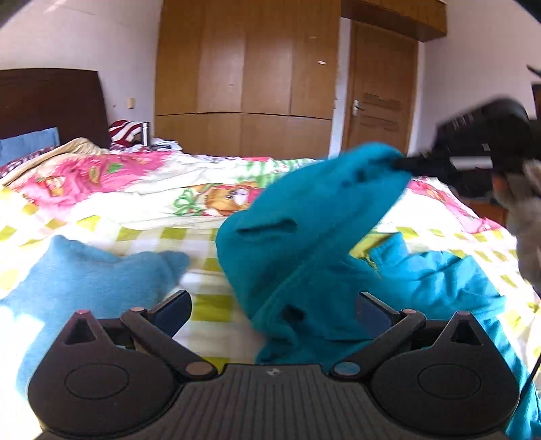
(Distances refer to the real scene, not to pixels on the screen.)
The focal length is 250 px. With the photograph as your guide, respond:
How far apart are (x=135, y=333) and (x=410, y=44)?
357.5 centimetres

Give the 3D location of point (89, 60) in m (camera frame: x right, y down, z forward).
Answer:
(-1.074, -1.035, 0.906)

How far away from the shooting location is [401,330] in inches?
3.05

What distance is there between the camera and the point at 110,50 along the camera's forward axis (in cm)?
106.8

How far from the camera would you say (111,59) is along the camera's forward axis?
1.119 m

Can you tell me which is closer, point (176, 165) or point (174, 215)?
point (174, 215)

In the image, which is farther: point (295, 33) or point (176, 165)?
point (295, 33)

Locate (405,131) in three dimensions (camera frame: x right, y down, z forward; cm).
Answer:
(164.9, -128.9, 262.4)

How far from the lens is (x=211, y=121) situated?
81.11 inches

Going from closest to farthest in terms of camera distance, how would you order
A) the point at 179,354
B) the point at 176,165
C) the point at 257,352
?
the point at 179,354 < the point at 257,352 < the point at 176,165

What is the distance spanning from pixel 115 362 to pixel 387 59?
3317 millimetres

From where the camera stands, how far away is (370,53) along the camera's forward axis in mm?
2176

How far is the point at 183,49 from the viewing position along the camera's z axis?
171.7cm

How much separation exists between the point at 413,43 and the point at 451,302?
3352 mm

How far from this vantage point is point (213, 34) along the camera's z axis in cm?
166.0

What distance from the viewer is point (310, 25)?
5.386 ft

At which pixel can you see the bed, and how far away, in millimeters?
(141,236), 496 millimeters

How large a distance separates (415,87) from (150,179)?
10.256 ft

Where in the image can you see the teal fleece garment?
(304, 243)
